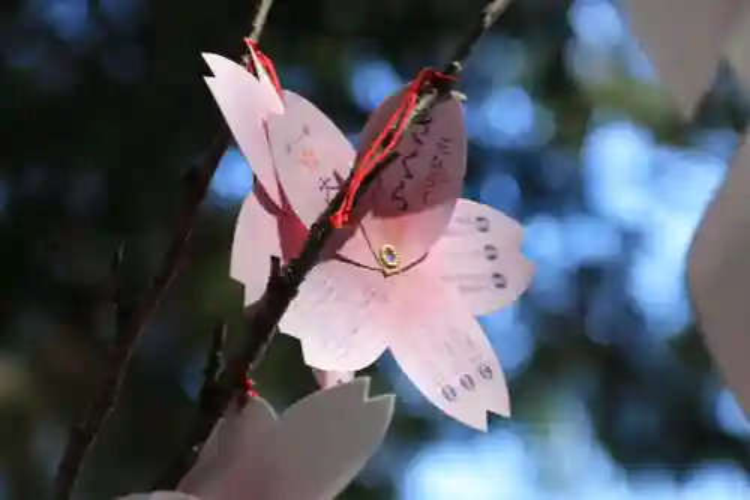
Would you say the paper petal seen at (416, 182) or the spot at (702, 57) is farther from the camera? Checking the paper petal seen at (416, 182) against the spot at (702, 57), the farther from the camera turns out to be the paper petal seen at (416, 182).
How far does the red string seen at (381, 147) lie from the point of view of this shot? The depth of the red string seen at (381, 147) is 45.6 centimeters.
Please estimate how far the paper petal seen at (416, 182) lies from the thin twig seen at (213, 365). The real-world distance between the paper petal seen at (416, 182) and the thin twig seen at (213, 365) is approximately 8.6 centimeters.
